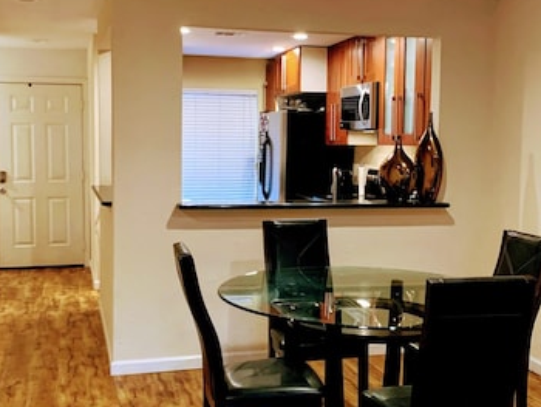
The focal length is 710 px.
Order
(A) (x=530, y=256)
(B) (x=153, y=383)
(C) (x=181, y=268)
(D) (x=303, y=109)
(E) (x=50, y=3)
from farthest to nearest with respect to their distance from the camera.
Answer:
(D) (x=303, y=109) → (E) (x=50, y=3) → (B) (x=153, y=383) → (A) (x=530, y=256) → (C) (x=181, y=268)

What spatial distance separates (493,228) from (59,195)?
188 inches

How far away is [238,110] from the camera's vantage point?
25.7 feet

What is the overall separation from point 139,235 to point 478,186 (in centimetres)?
222

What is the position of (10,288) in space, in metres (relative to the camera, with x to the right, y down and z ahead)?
(-2.41, 0.79, 6.62)

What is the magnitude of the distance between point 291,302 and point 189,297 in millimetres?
504

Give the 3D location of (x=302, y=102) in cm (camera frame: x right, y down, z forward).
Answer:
(29, -93, 654)

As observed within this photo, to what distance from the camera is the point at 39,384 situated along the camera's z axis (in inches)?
161

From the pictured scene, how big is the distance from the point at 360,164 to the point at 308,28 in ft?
7.78

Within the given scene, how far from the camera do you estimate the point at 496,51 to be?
180 inches

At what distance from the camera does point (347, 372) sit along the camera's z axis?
4350 mm

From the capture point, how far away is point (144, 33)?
4051 millimetres

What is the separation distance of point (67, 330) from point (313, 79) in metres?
3.06

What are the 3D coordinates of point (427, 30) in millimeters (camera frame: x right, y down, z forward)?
(1000, -1104, 4501)

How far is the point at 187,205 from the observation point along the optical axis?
165 inches

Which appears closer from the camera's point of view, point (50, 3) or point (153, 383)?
point (153, 383)

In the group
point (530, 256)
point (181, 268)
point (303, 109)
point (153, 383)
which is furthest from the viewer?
point (303, 109)

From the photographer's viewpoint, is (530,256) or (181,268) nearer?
(181,268)

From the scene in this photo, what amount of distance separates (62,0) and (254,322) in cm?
247

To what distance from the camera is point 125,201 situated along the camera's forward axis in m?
4.11

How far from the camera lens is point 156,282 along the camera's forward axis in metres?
4.22

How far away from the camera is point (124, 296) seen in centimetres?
417

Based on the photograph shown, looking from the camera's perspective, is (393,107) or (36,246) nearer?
(393,107)
